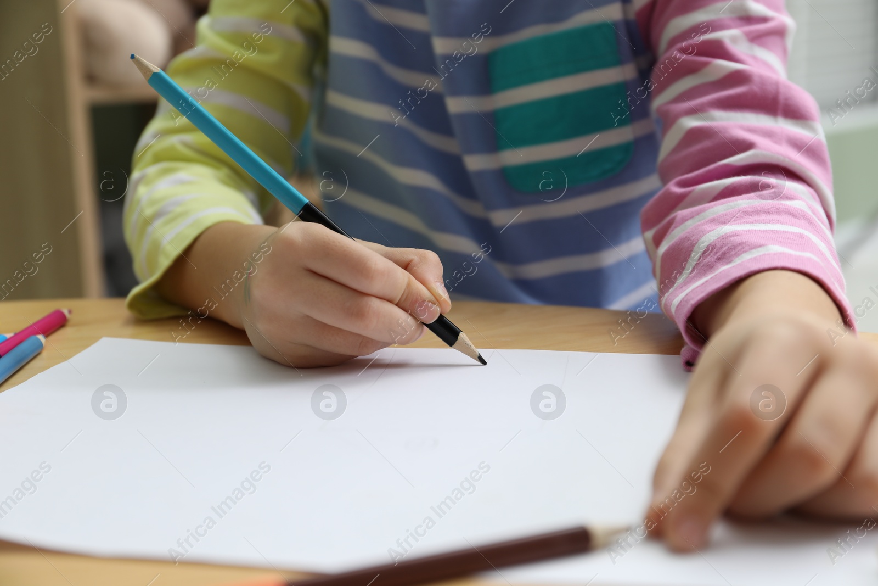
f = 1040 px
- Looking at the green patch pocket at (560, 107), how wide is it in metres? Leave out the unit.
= 0.076
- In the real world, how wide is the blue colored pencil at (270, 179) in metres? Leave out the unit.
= 0.007
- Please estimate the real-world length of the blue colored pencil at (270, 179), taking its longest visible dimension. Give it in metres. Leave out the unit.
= 0.170
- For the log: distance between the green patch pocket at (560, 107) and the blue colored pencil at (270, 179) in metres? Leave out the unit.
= 0.167
